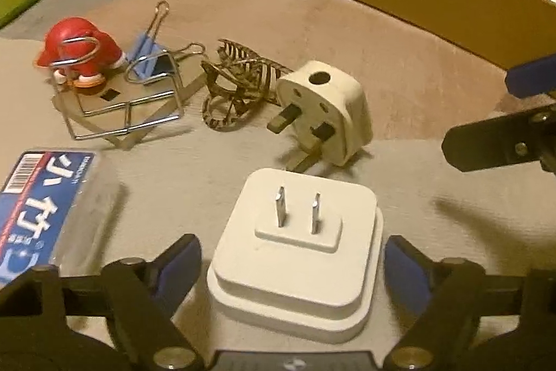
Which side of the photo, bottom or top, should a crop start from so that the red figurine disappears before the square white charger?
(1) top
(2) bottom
1
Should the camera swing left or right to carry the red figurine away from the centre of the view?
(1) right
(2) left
1
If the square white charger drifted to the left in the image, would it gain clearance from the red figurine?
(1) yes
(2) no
2
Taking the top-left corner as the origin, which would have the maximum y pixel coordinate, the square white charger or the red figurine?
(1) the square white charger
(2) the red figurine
1
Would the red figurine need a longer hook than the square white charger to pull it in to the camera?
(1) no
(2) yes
2
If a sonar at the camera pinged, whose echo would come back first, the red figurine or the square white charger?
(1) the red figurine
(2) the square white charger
2
